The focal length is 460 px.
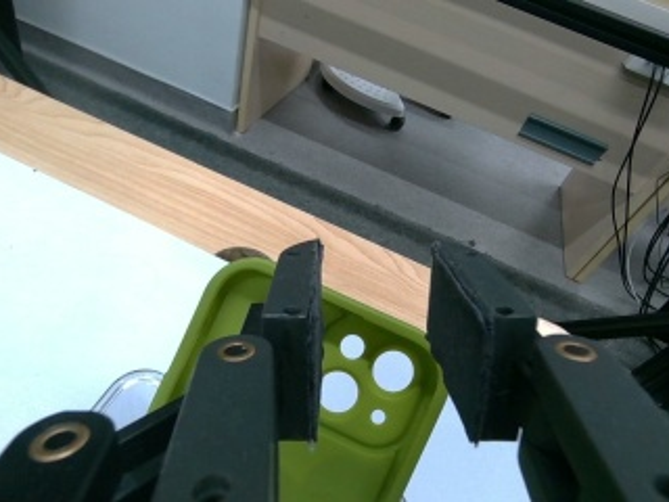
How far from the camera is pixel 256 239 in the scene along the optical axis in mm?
332

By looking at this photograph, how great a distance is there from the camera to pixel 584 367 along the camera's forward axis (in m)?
0.07

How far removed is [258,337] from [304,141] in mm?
1582

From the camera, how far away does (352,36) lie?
1.21m

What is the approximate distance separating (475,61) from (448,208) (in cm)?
52.4

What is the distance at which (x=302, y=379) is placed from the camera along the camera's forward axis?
0.07 metres

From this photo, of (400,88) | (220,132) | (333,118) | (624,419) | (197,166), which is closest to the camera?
(624,419)

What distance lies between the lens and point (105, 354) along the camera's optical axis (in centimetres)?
22.2

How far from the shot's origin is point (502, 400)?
0.248ft

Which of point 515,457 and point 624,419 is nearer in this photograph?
point 624,419

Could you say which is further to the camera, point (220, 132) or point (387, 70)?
point (220, 132)

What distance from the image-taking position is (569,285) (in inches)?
55.31

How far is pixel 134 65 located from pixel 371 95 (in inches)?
32.44

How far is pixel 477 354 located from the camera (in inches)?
2.98

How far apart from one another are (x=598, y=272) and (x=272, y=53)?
1294mm

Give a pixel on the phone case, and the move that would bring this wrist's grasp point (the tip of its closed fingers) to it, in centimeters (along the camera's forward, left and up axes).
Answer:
(366, 429), offset (2.4, 0.0, -4.7)

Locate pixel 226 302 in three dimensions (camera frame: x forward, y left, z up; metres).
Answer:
(0.117, 0.028, -0.013)

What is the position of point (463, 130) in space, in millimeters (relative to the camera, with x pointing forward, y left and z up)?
(1973, -561, 525)
